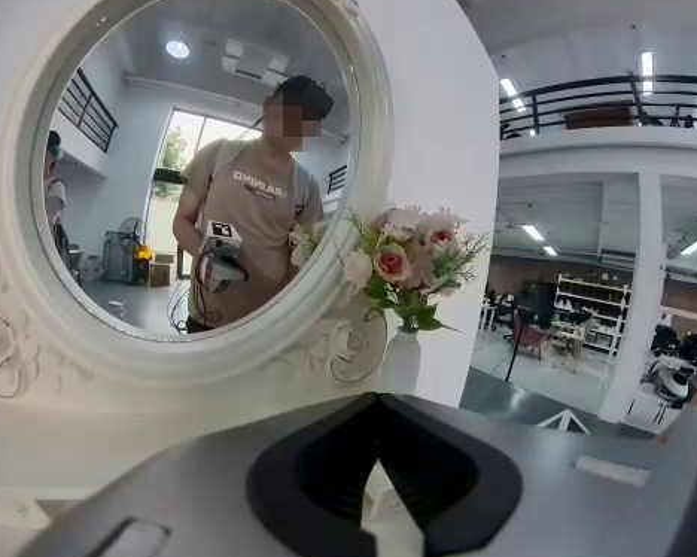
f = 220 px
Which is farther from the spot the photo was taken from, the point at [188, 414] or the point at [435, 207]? point at [435, 207]
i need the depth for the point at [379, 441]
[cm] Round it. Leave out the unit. 9
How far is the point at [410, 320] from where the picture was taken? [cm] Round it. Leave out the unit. 33
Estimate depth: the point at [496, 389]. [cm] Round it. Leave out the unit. 197
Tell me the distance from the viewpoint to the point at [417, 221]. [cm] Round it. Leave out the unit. 24
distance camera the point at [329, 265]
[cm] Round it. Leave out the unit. 31
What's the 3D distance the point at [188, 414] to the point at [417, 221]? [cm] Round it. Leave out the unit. 38
